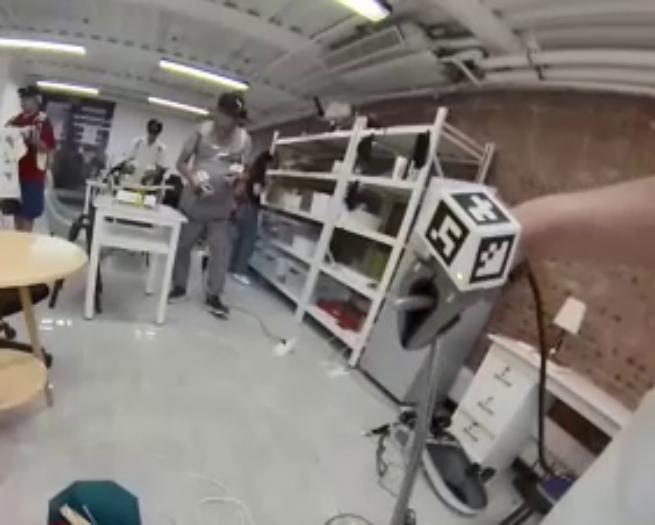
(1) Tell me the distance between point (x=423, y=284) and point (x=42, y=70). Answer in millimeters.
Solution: approximately 6766 mm
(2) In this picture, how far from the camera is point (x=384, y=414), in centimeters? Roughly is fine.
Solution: approximately 212 cm
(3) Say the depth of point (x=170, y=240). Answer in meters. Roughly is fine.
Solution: approximately 2.13 m
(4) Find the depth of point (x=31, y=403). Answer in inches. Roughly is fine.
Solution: approximately 40 in
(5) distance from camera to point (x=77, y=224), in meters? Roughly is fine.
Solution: approximately 1.87 m
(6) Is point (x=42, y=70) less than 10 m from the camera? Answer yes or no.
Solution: yes
